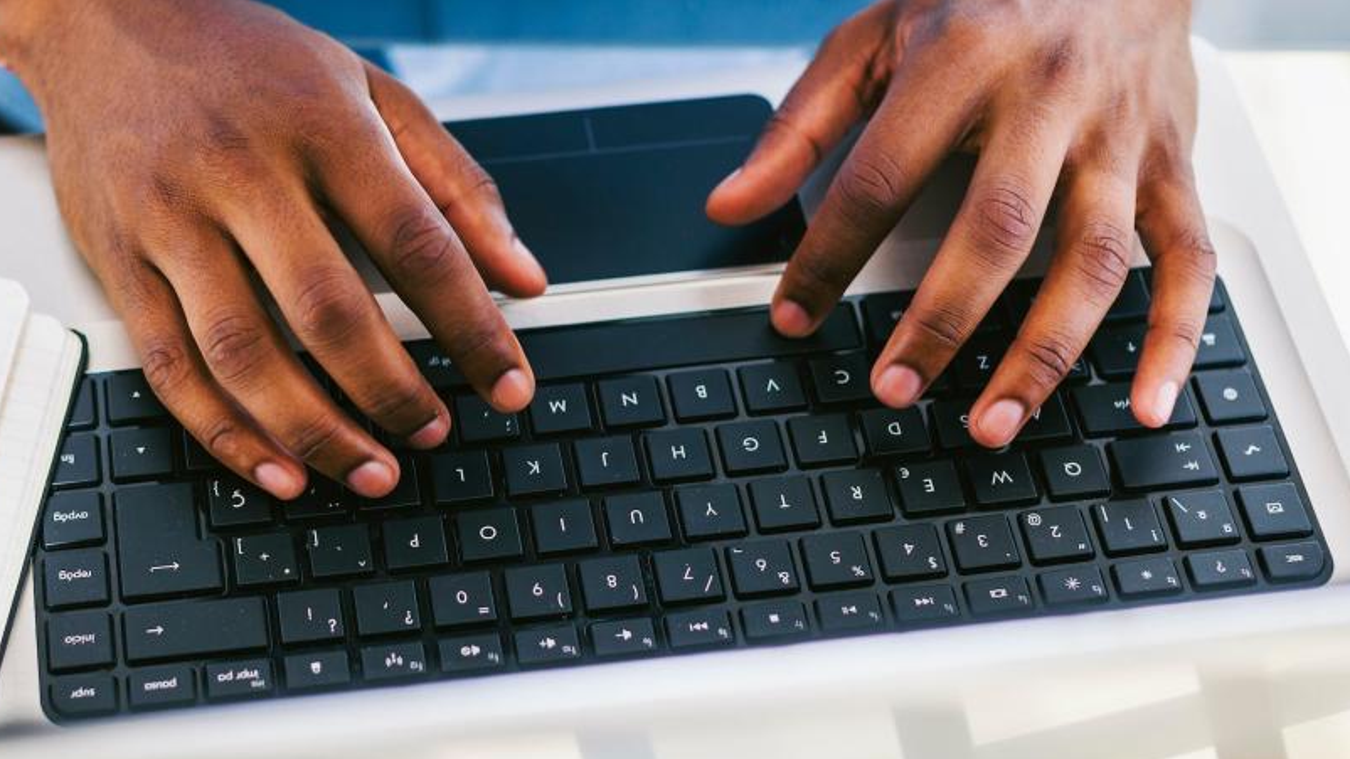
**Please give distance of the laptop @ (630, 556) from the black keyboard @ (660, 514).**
About 1.3cm.

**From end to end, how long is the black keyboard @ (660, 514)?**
About 28.6cm.

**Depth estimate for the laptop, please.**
About 35.8cm.

